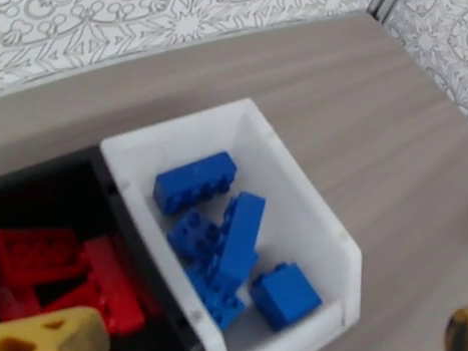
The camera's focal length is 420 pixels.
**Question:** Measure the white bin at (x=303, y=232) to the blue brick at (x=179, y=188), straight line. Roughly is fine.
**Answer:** 95 mm

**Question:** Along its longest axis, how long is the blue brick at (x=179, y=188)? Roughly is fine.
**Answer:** 68 mm

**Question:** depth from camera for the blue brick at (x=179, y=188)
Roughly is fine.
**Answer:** 301 mm

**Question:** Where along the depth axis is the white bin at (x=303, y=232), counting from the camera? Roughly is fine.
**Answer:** 292 mm

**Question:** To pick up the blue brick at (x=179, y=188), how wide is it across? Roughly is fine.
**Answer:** 30 mm

